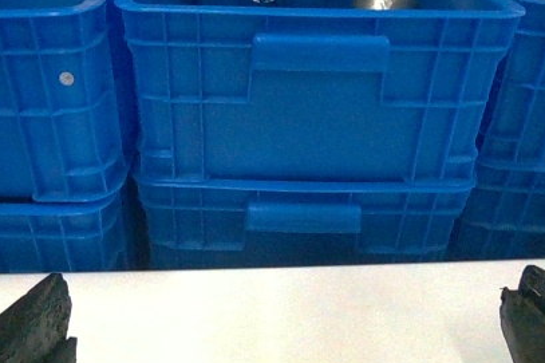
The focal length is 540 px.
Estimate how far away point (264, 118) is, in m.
0.450
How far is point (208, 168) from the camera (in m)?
0.480
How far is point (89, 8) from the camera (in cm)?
38.1
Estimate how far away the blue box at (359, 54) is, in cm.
42.5
